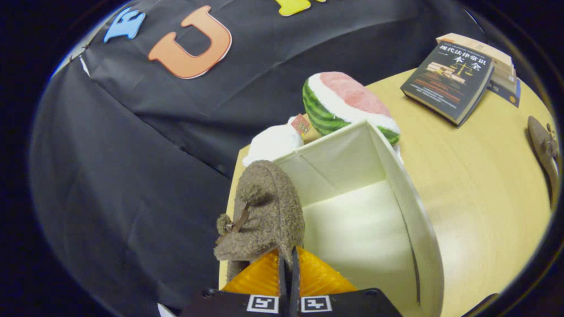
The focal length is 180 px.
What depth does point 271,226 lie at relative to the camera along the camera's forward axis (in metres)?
0.134

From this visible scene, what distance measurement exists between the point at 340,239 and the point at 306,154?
16.7cm

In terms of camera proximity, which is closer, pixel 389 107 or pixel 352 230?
pixel 352 230

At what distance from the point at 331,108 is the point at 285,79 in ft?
1.203

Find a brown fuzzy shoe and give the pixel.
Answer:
(263, 211)

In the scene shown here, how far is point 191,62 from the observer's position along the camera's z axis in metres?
0.522

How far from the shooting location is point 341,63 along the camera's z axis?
1.711 feet

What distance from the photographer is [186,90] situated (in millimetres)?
601

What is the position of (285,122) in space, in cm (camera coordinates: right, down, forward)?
(1.3, -16.4, 70.4)

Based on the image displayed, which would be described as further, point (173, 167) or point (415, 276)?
point (173, 167)

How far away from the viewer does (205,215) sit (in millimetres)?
750

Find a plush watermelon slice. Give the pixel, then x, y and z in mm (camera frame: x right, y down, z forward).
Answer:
(346, 102), at (113, -116, 291)

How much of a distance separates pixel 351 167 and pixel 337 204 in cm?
9.4

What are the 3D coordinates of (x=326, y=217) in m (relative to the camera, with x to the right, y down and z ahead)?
(0.077, 0.117, 0.290)

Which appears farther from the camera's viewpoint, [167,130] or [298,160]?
[167,130]

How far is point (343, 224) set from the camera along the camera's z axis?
261 millimetres

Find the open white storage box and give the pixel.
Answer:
[417, 216]

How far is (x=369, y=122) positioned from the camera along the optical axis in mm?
178

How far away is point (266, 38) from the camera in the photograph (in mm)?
474

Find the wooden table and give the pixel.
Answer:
[480,188]

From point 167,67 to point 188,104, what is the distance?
0.760 ft
